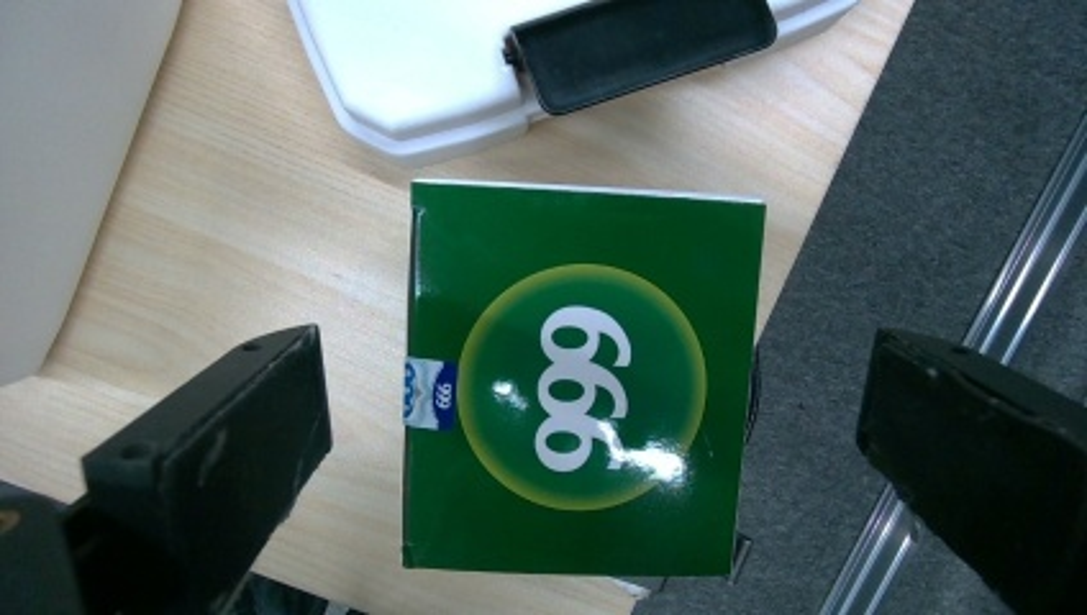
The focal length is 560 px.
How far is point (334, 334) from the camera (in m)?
0.193
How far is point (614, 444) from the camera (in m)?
0.121
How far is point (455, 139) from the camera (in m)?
0.171
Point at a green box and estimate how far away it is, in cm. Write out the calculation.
Location: (583, 301)
Endpoints: (573, 571), (589, 187)
Apparent span = sqrt((589 - 573)^2 + (571 - 187)^2) = 384 px
Actual span ≈ 8.4 cm
Depth = focal length * actual span / apparent span = 560 * 8.4 / 384 = 12.2 cm
